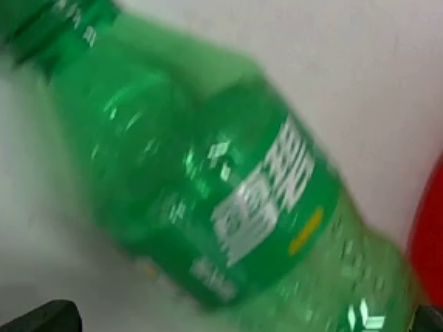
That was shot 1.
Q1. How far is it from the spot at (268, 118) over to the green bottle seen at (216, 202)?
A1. Roughly 2.5 cm.

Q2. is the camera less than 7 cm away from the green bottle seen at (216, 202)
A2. no

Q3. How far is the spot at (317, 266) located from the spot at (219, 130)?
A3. About 4.6 cm apart.

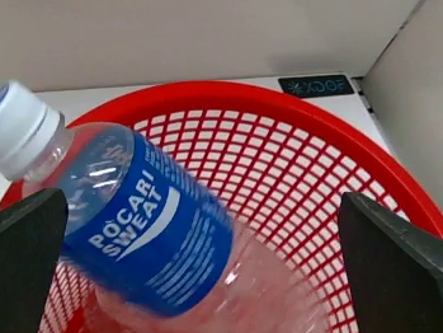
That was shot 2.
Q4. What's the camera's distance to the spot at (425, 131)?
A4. The spot at (425, 131) sits about 66.8 cm away.

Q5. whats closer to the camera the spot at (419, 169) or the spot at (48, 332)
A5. Pretty sure it's the spot at (48, 332).

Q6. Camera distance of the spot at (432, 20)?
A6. Around 63.7 cm.

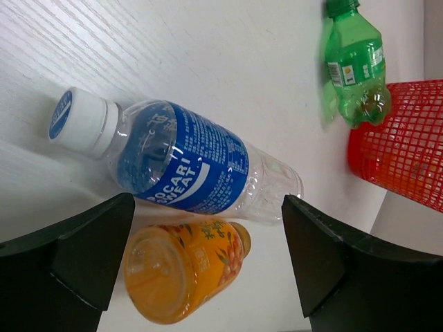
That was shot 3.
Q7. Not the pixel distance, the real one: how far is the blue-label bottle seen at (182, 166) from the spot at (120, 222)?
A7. Straight line: 4.1 cm.

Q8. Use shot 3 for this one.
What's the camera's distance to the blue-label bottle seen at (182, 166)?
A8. 13.8 cm, roughly.

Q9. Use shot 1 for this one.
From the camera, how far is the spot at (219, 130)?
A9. Somewhere near 14.8 cm.

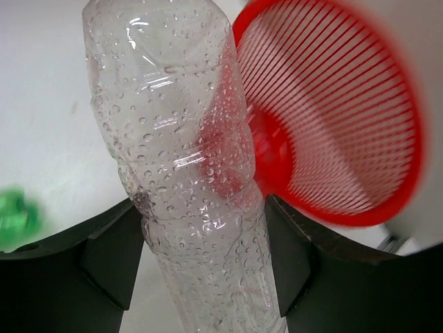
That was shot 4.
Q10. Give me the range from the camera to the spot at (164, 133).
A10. About 12.3 cm from the camera.

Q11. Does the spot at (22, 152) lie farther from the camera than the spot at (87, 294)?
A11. yes

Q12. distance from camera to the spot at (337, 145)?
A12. 42.8 cm, roughly.

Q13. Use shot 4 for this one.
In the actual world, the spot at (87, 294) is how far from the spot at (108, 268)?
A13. Roughly 1.6 cm in a straight line.

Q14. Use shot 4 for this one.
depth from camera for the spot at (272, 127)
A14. It's 48.6 cm away.

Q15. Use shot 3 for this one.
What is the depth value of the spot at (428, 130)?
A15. The camera is 38.7 cm from the spot at (428, 130).

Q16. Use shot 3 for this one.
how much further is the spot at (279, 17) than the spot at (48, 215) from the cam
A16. Roughly 9.5 cm farther from the camera.

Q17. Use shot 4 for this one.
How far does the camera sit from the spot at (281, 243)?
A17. About 11.3 cm.

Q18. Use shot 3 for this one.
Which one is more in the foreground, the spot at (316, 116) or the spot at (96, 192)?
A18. The nearer one is the spot at (96, 192).

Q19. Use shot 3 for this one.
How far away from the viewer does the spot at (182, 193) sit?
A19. 14.8 cm or so.

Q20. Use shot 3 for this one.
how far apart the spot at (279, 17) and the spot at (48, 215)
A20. roughly 25.4 cm

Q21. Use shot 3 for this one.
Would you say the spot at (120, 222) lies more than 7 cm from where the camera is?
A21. yes

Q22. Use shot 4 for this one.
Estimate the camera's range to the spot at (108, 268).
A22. About 9.5 cm from the camera.

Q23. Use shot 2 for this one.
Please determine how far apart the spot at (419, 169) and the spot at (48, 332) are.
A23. It's about 50.3 cm.

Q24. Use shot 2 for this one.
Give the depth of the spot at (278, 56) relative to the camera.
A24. 59.1 cm.

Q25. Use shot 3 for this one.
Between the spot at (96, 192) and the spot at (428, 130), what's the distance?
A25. My estimate is 44.3 cm.

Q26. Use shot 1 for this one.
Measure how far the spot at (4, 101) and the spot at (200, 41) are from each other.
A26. Straight line: 5.8 cm.

